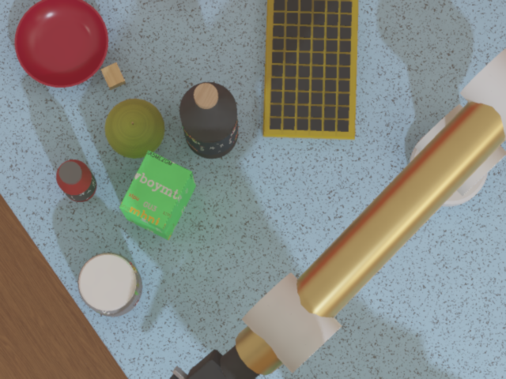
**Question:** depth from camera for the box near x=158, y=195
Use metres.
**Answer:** 2.40 m

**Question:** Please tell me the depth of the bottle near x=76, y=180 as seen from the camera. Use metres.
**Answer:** 2.43 m

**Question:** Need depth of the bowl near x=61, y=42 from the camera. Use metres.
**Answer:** 2.59 m

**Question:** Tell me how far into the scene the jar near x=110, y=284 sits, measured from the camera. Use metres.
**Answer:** 2.45 m

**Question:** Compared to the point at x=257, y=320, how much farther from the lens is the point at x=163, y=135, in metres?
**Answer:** 0.34 m

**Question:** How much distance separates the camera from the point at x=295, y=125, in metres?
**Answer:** 2.56 m

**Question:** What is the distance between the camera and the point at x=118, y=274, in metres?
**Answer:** 2.45 m

